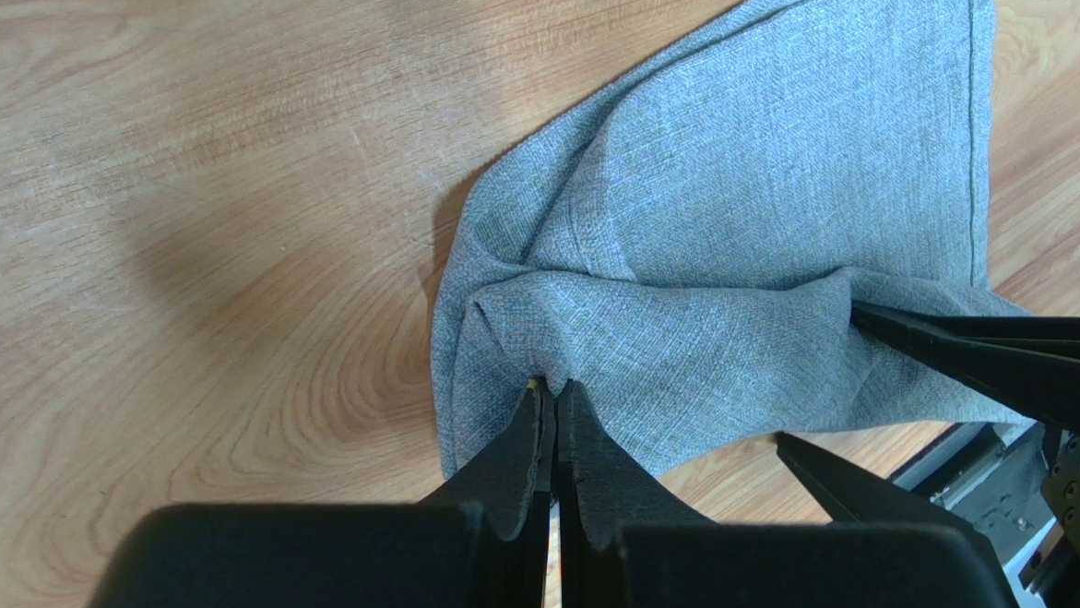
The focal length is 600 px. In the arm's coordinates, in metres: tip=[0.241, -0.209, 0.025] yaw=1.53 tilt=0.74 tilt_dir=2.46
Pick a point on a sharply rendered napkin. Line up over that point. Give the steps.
Sharply rendered napkin: at (739, 190)
Where the gripper would land: (523, 369)
Error right in the image ≈ 0.072 m
Error up in the image ≈ 0.046 m
Image right, in the arm's axes = (cos(yaw), sin(yaw)) = (cos(1.53), sin(1.53)) = (0.041, 0.999)
Image up, in the arm's axes = (-sin(yaw), cos(yaw)) = (-0.999, 0.041)
Move = error right × image right + error up × image up = 0.072 × (0.041, 0.999) + 0.046 × (-0.999, 0.041) = (-0.043, 0.074) m
New position = tip + move = (0.241, -0.209) + (-0.043, 0.074) = (0.198, -0.135) m
Distance to move = √((-0.043)² + 0.074²) = 0.086 m
Lined up before moving (within 0.02 m)? 0.086 ≥ 0.02, so no
